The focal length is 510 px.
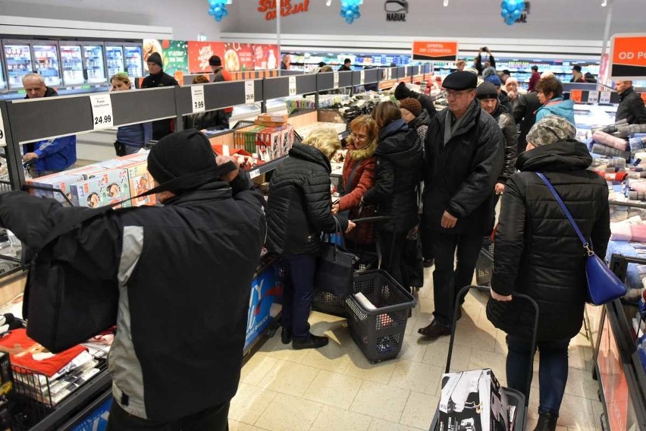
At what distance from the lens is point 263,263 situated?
378 centimetres

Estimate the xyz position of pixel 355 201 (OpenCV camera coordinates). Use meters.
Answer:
(0.25, -0.11, 3.90)

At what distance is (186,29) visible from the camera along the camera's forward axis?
60.2 feet

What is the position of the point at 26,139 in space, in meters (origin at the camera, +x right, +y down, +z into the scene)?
(-1.46, -0.37, 2.51)

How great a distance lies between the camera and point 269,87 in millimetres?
5184

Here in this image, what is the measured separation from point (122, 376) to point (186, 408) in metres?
0.25

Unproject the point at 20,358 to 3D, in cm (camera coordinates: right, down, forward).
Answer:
(-120, 57, 201)

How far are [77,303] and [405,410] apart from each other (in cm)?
230

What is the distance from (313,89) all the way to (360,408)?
15.1 ft

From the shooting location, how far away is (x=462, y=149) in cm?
340

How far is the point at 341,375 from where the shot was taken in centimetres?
351

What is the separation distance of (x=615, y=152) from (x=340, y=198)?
3742 millimetres

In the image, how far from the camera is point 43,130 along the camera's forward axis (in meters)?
2.60

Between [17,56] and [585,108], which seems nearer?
[17,56]

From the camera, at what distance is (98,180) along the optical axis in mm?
2746

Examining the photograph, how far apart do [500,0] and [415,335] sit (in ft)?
55.1

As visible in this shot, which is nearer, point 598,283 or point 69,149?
point 598,283

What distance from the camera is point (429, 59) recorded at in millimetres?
12898

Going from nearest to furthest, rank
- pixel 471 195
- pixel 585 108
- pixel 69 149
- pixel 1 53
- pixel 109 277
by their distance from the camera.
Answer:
1. pixel 109 277
2. pixel 471 195
3. pixel 69 149
4. pixel 1 53
5. pixel 585 108

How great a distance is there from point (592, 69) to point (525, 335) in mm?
17382

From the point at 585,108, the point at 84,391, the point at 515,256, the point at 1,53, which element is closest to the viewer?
the point at 84,391

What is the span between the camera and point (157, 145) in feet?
5.44

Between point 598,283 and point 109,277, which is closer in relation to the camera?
point 109,277
